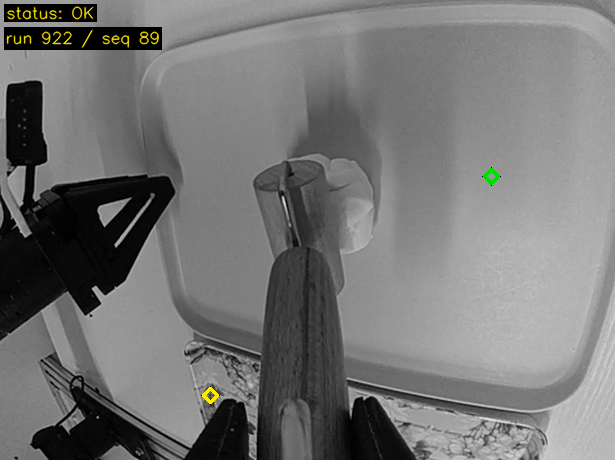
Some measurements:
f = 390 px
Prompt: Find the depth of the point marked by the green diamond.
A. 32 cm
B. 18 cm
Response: B

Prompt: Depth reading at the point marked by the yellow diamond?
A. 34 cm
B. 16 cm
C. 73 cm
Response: A

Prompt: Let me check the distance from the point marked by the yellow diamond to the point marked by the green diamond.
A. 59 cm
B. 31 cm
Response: B

